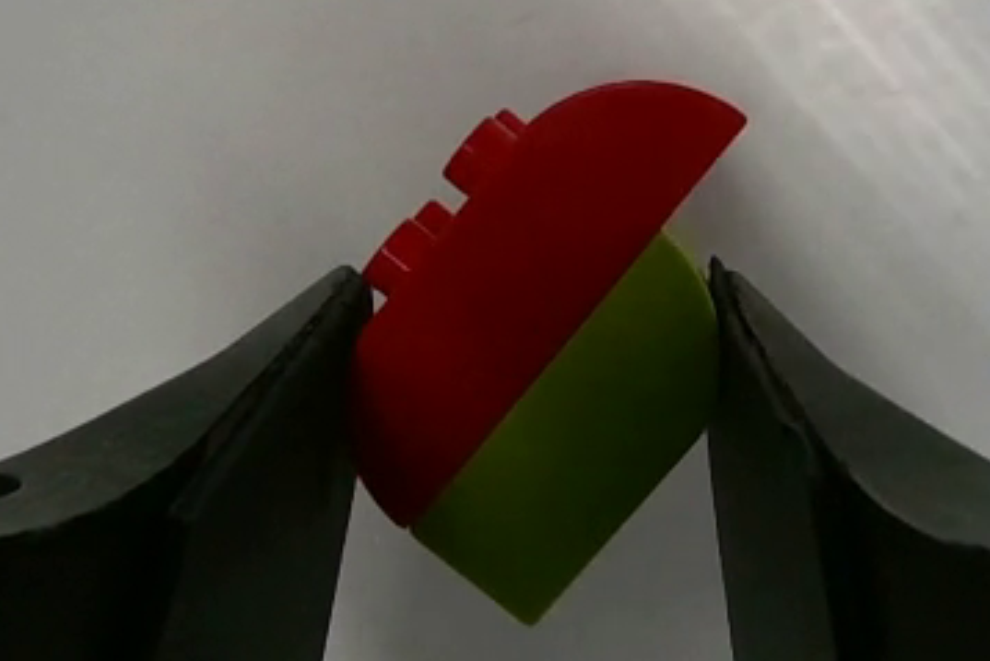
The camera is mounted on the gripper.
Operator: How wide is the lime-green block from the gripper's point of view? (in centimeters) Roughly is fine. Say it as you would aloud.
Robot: Two centimetres.
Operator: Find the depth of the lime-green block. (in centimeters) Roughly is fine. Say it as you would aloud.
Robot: Thirteen centimetres.
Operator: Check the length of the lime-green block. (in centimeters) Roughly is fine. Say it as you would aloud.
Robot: Four centimetres.
